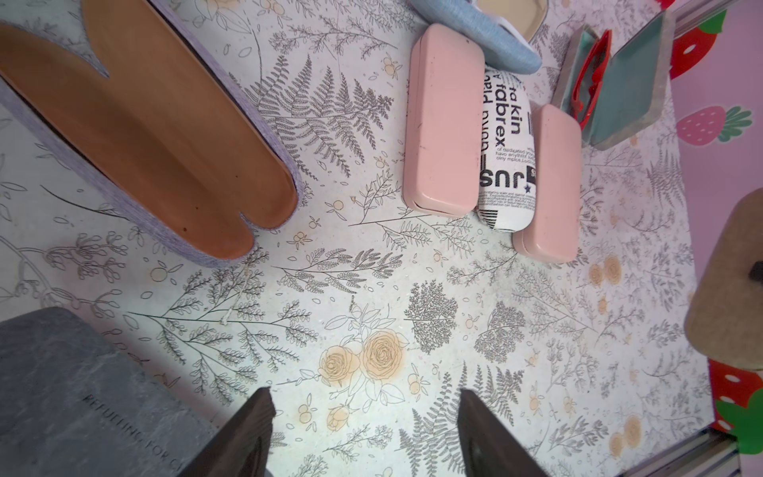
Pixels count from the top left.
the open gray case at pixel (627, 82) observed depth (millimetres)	338
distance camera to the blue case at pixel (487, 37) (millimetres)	251
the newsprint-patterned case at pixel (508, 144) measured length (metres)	0.156
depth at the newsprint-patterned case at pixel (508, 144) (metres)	0.264
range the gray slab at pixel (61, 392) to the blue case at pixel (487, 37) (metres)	0.371
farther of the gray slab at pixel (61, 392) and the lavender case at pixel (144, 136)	lavender case
